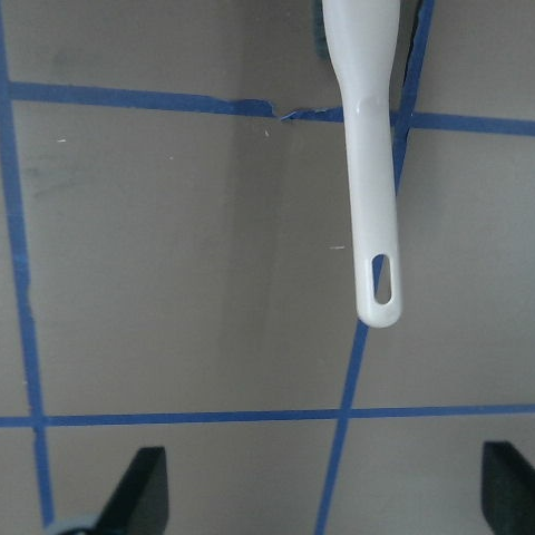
- For the fingertips to meet the white brush handle at pixel (361, 27), what sideways, vertical and forward/back shift is required? Roughly is fine.
- 0.03 meters right, 0.17 meters up and 0.11 meters forward to get there.
